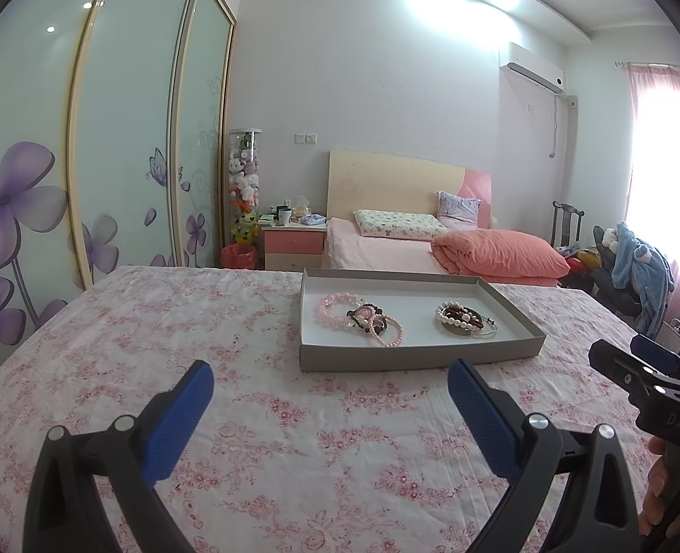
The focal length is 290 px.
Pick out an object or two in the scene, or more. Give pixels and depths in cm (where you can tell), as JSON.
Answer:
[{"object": "pink nightstand", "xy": [293, 248], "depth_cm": 206.4}, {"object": "silver bangle", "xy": [465, 320]}, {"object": "salmon quilt", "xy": [500, 254], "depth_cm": 122.2}, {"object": "shallow grey tray", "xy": [418, 356], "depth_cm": 28.7}]

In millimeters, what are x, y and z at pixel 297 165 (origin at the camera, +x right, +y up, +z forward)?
(-337, 903, 2170)

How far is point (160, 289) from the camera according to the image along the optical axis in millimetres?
415

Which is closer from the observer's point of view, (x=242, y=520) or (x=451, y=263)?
(x=242, y=520)

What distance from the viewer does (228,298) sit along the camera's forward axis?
1.353ft

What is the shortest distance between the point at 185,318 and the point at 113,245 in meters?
0.885

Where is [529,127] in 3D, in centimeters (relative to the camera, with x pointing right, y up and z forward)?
(194.4, 152.7, 214.4)

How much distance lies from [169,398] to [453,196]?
2459 mm

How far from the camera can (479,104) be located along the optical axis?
205.0 cm

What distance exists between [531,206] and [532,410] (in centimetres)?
303.4

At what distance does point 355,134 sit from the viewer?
2117 mm

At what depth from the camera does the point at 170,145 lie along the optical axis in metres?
1.220

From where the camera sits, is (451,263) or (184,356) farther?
(451,263)

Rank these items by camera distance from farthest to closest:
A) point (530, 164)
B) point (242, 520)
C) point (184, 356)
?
point (530, 164) > point (184, 356) > point (242, 520)

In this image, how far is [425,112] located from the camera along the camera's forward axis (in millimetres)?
2069

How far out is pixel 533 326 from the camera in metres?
0.337

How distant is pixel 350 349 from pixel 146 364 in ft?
0.748

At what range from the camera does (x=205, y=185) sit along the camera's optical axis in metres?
1.799
